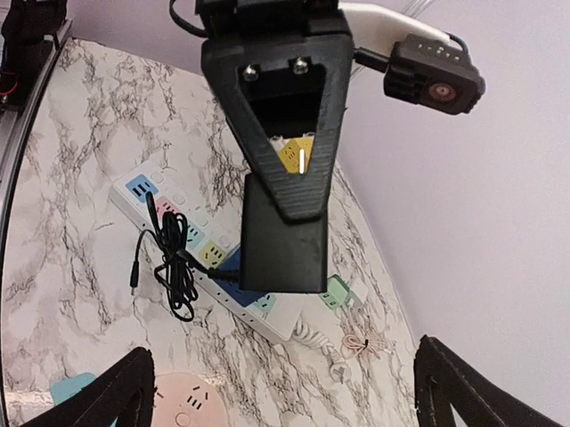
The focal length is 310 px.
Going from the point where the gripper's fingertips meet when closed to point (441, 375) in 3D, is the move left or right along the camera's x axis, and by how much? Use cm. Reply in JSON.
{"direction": "right", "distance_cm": 5.0}

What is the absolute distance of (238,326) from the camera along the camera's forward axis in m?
0.376

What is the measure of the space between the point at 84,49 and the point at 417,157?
0.765 m

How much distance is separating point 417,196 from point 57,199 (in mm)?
694

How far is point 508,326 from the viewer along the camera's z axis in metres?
0.463

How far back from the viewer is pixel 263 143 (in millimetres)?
117

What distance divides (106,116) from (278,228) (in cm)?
43.4

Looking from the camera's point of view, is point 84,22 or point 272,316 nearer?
point 272,316

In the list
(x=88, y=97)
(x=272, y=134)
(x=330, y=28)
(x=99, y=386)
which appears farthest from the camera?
(x=88, y=97)

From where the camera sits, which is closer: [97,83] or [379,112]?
[97,83]

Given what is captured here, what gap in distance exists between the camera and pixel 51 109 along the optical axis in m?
0.355

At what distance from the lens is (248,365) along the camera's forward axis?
0.353 metres

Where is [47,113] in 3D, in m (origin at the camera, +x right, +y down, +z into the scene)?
(-0.339, -0.145, 0.349)

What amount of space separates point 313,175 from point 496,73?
0.697 metres

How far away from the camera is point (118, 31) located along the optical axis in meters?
0.538

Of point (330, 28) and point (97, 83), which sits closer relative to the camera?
point (330, 28)

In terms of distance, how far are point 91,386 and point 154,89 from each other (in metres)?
0.568

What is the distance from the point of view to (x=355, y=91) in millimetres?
835

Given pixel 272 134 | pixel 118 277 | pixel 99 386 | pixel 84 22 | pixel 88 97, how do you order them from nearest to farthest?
pixel 99 386 < pixel 272 134 < pixel 118 277 < pixel 88 97 < pixel 84 22

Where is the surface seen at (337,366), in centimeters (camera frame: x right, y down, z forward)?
(9.2, 24.2, 43.3)

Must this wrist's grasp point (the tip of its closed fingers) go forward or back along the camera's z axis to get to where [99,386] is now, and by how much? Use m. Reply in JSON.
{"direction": "back", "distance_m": 0.028}

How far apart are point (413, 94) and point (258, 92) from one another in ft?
0.284

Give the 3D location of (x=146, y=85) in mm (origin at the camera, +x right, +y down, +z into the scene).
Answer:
(-248, -237, 512)

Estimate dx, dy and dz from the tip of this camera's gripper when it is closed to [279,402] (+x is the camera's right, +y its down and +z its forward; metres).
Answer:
(0.000, 0.195, 0.251)

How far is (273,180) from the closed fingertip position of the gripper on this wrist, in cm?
6.7

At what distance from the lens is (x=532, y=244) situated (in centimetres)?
45.3

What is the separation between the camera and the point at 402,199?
69.7cm
